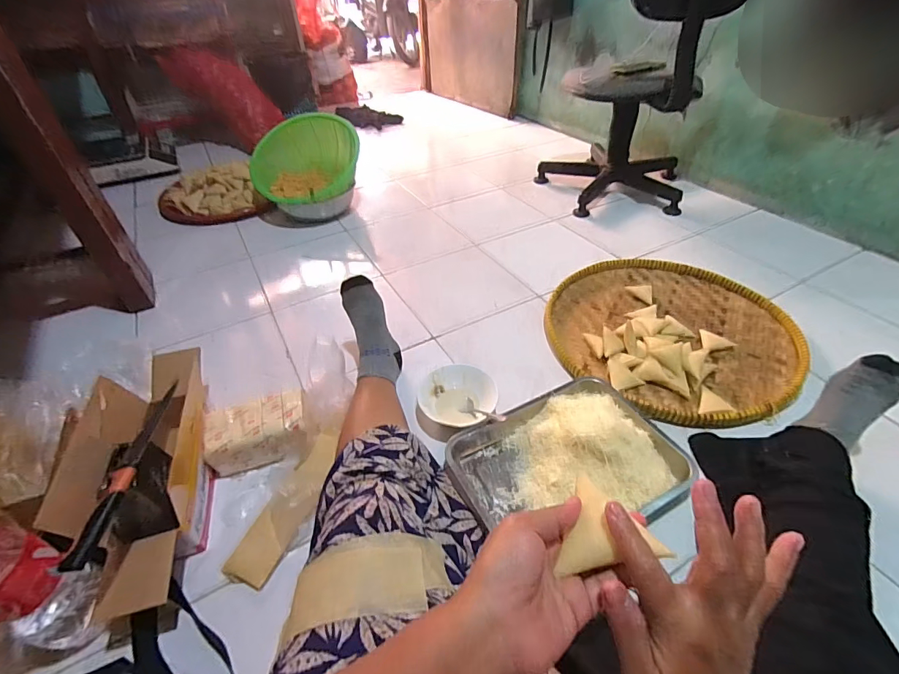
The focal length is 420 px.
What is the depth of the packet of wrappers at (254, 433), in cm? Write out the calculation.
Edge pixels: (203, 450), (304, 424)
Physical size ~ 18.1 cm
Size in pixels = sqrt((304 - 203)**2 + (450 - 424)**2) = 104 px
Distance = focal length * physical size / size in pixels = 420 * 18.1 / 104 = 73.1 cm
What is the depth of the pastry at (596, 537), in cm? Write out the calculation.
Edge pixels: (558, 554), (674, 554)
Physical size ~ 8.3 cm
Size in pixels = 674 - 558 = 116 px
Distance = focal length * physical size / size in pixels = 420 * 8.3 / 116 = 30.1 cm
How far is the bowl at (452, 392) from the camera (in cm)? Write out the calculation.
Edge pixels: (417, 396), (498, 396)
Physical size ~ 15.3 cm
Size in pixels = 498 - 417 = 81 px
Distance = focal length * physical size / size in pixels = 420 * 15.3 / 81 = 79.3 cm
